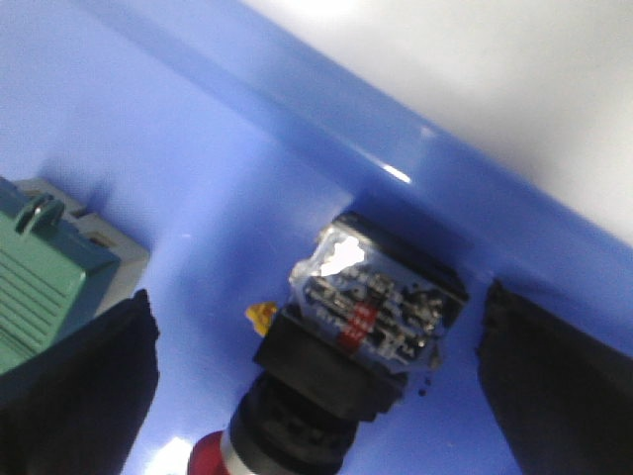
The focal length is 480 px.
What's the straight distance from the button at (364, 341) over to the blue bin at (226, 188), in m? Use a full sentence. In the real scene, the button at (364, 341) and the blue bin at (226, 188) are separated by 0.064 meters, point to point.
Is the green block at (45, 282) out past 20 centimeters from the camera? no
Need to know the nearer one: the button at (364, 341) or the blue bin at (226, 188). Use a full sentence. Of the button at (364, 341) and the blue bin at (226, 188), the lower depth value goes to the button.
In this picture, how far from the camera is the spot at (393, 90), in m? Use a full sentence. Looking through the camera, the spot at (393, 90) is about 0.135 meters away.
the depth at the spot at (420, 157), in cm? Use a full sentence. The spot at (420, 157) has a depth from the camera of 10.6 centimeters.
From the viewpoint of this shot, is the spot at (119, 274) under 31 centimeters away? yes
